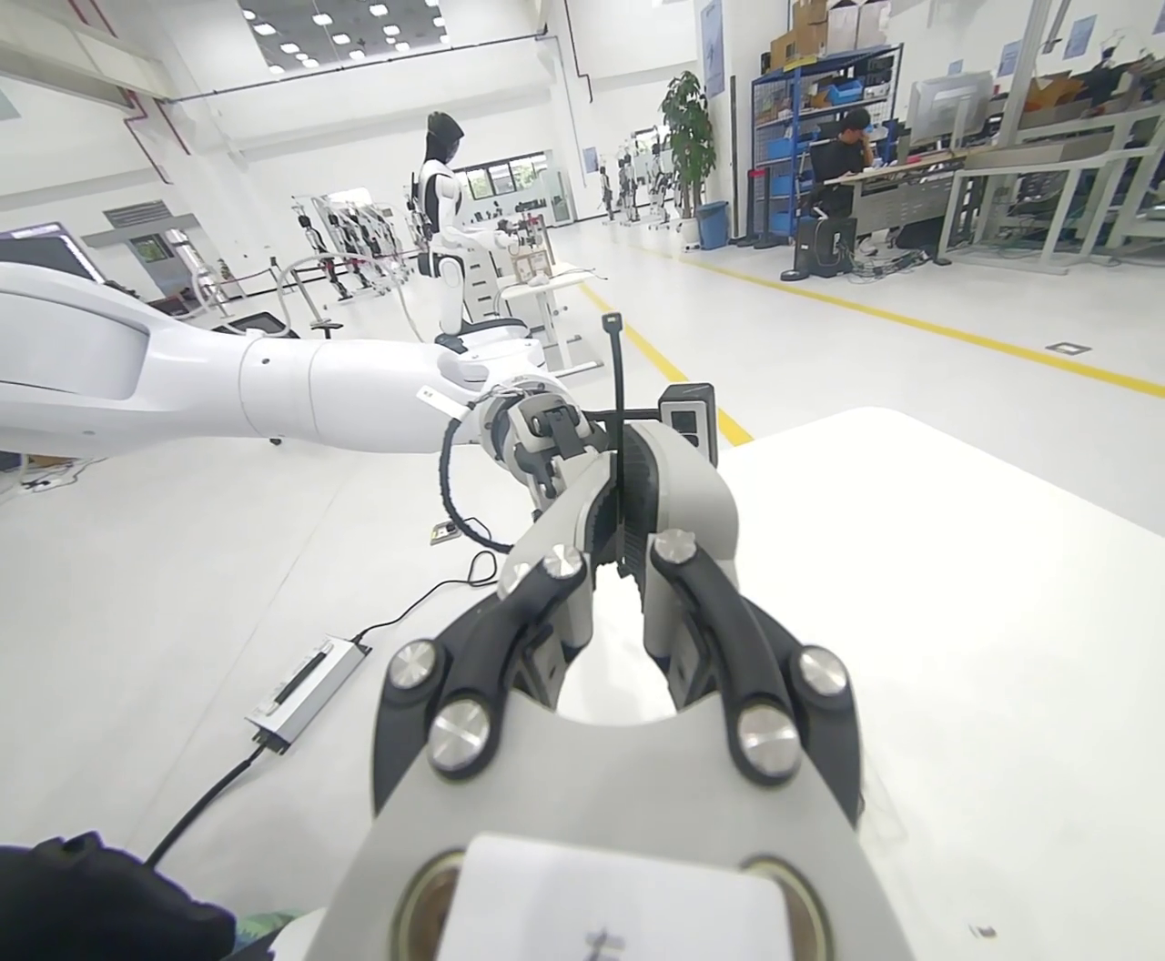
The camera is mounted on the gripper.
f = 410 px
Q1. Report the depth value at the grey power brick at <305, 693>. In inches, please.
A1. I'd estimate 42.4 in.

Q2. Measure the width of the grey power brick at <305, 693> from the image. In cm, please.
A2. Best guess: 12.6 cm.

